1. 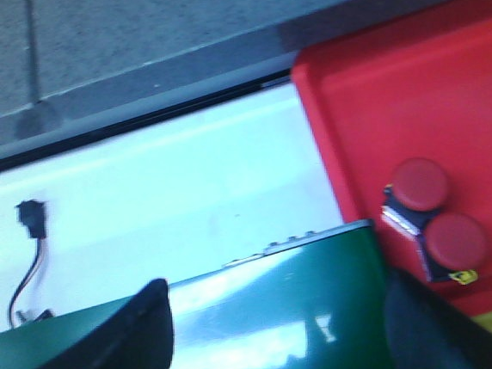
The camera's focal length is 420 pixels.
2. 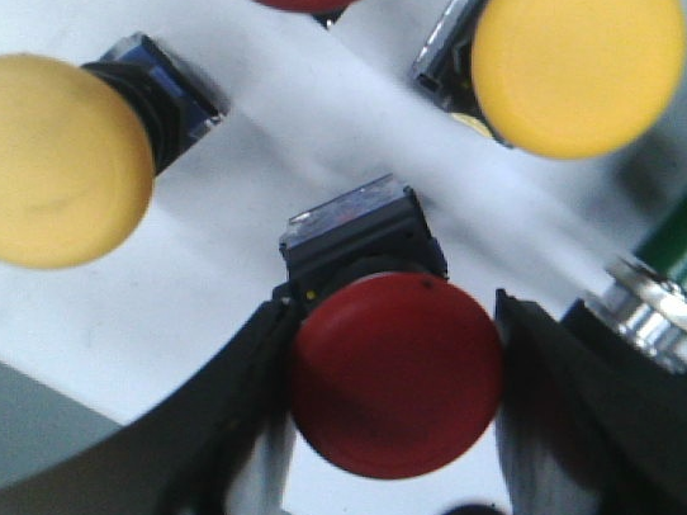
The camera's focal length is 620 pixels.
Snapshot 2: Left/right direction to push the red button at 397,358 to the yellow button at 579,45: right.
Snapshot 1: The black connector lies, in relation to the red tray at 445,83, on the left side of it in the image.
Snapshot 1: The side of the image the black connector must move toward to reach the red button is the right.
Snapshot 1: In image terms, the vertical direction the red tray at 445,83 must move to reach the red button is down.
